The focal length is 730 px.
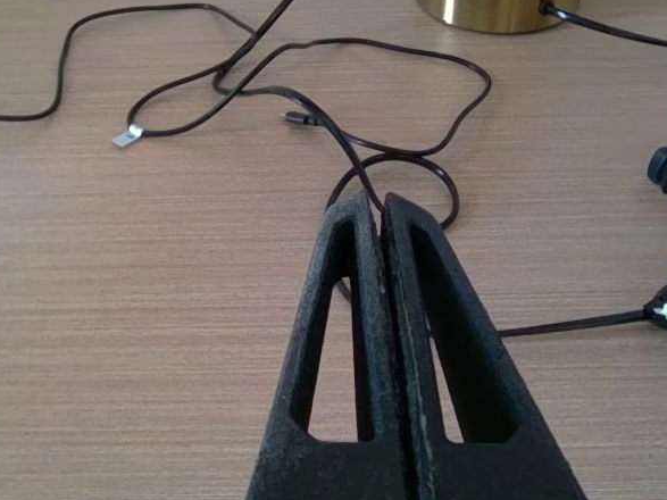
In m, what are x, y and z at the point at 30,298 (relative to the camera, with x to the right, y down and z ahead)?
(-0.147, 0.023, 0.353)

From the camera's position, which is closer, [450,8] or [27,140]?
[27,140]

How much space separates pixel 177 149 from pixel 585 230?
230 mm

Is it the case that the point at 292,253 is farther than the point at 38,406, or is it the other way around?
the point at 292,253

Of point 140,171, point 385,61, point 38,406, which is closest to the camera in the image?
point 38,406

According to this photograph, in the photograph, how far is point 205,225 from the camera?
385mm

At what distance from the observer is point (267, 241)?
0.38 metres

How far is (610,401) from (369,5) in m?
0.34

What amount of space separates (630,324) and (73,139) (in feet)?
1.05

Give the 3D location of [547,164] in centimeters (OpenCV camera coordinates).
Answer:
(12.0, -4.8, 41.7)

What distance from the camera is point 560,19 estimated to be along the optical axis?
0.51m

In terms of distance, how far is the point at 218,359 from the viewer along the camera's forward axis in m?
0.33

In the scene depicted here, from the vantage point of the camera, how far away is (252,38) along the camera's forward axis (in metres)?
0.48

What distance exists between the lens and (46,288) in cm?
35.7

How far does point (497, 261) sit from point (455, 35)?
0.662 ft

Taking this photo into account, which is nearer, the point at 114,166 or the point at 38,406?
the point at 38,406

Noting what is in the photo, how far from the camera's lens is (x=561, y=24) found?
20.17 inches

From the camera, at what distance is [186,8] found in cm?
53.2

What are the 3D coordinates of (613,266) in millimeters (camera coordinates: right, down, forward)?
(138, 8, 370)

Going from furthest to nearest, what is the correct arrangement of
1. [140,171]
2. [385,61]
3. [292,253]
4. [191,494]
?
[385,61] → [140,171] → [292,253] → [191,494]

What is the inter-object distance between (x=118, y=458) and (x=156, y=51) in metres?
0.30

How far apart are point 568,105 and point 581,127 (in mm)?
21

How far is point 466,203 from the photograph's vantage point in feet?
1.30
